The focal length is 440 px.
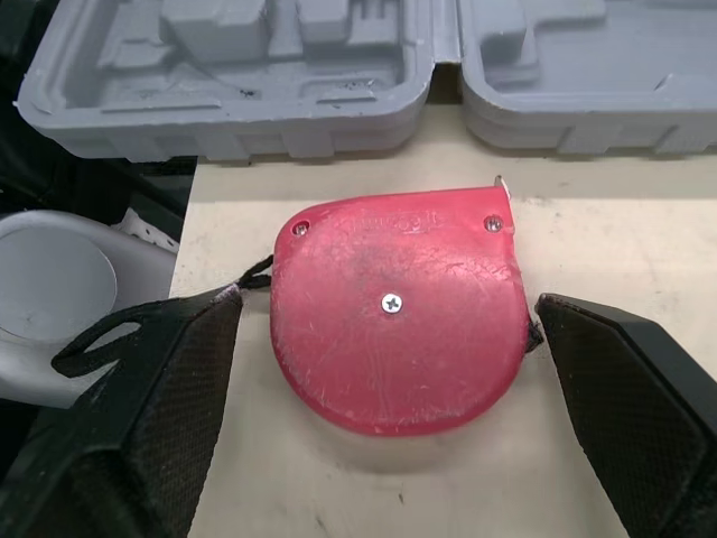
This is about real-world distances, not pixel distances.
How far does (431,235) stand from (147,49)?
114 millimetres

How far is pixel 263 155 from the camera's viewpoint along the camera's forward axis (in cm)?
13.1

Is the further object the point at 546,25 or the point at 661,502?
the point at 546,25

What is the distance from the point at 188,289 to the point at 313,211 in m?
0.042

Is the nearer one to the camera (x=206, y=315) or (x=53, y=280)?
(x=206, y=315)

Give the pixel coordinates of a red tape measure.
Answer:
[398, 308]

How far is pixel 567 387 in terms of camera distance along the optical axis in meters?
0.093

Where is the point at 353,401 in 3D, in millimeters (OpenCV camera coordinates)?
(-1, 26, 87)

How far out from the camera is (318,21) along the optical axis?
0.421 feet

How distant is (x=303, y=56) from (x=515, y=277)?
0.093 meters

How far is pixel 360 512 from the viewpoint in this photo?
0.301 feet

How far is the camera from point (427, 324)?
0.091 metres

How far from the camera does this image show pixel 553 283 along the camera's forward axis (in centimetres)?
10.8

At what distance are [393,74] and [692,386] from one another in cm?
10.6

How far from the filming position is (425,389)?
0.087 metres

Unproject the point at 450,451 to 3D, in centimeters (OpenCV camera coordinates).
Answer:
(2.0, 3.9, 9.5)

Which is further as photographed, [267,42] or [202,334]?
[267,42]

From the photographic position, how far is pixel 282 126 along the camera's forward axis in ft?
0.370
